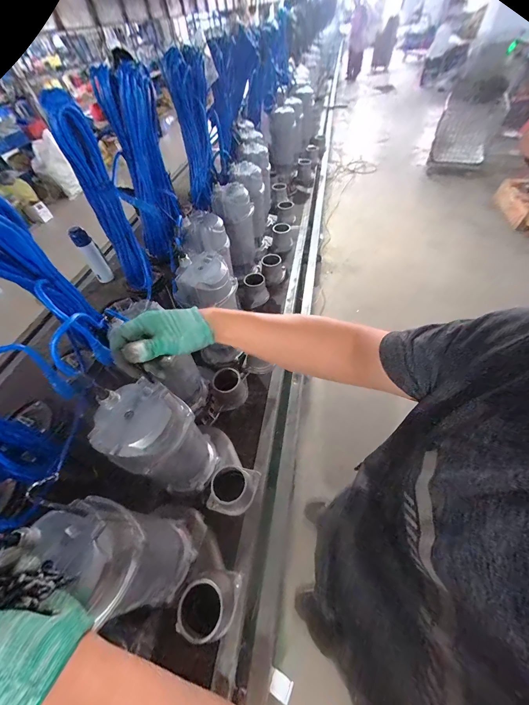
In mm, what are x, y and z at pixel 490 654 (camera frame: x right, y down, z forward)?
(146, 196, 170)

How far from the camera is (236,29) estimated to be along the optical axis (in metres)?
1.091

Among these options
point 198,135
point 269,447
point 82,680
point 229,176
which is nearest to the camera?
point 82,680

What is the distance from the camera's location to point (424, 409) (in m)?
0.305

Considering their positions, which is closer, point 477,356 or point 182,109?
point 477,356

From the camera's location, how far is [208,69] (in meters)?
0.877

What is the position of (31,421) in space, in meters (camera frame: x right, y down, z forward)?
(-0.527, 0.156, 0.592)

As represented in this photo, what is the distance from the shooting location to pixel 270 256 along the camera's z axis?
942 millimetres

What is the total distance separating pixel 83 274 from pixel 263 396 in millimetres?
1272

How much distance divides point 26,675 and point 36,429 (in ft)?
1.721

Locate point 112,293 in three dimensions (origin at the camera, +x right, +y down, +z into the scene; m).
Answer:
(-0.716, -0.280, 1.237)

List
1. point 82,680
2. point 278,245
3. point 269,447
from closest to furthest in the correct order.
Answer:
point 82,680 < point 269,447 < point 278,245

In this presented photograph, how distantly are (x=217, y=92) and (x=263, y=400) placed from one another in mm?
1115

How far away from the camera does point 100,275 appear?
1.179 metres

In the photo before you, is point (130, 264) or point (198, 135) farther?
point (198, 135)

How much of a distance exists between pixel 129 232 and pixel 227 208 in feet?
1.151

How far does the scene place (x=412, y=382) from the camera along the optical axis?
30.1cm

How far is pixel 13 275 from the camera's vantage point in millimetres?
355

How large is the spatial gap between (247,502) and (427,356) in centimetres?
47.5

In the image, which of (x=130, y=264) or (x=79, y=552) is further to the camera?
(x=130, y=264)

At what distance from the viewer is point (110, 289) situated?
1224 millimetres

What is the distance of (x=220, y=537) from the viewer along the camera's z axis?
0.633m

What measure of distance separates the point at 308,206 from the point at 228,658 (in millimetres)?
1780
